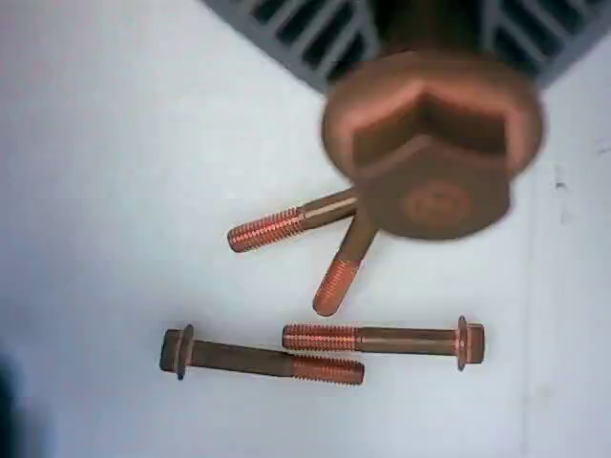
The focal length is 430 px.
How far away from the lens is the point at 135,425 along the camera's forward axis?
0.278 metres

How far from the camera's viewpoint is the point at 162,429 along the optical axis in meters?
0.278

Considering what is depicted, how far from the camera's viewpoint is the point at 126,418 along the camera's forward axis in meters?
0.279

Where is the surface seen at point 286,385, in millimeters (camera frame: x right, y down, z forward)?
(-6, 108, 290)

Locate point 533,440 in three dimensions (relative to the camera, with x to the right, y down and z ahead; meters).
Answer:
(0.153, 0.140, 0.279)

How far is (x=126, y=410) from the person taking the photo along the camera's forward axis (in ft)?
0.920

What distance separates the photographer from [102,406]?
0.920ft

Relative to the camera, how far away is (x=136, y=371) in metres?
0.288

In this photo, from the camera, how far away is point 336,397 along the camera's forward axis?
0.289 metres

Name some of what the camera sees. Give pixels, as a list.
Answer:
- bolt (431, 143)

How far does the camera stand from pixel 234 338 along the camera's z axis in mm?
297
